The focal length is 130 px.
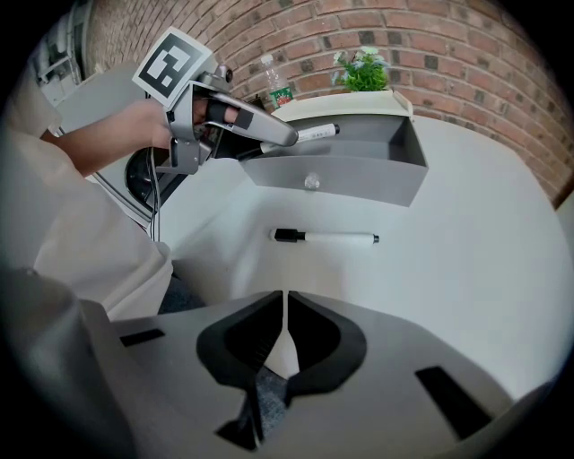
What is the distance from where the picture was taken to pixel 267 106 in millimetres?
414

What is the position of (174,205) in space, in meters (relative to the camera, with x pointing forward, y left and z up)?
(0.358, 0.363, 0.078)

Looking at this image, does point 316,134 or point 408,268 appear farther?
point 316,134

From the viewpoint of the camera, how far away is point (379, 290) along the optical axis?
9.9 centimetres

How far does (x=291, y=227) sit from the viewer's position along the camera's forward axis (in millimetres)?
164

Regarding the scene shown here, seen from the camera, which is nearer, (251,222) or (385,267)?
(385,267)

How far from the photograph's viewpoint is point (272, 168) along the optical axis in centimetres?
17.8

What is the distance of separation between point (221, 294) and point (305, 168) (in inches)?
7.27

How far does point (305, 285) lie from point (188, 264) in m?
0.196

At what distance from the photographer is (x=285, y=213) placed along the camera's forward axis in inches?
7.05

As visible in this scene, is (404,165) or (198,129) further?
(198,129)

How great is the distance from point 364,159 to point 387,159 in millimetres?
107

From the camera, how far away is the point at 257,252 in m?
0.162

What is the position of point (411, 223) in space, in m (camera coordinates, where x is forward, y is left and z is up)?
(0.116, -0.133, 0.007)

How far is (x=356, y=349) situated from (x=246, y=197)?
0.238m

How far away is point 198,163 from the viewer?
0.469ft

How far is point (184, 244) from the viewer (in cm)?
22.7

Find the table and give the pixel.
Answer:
(466, 270)
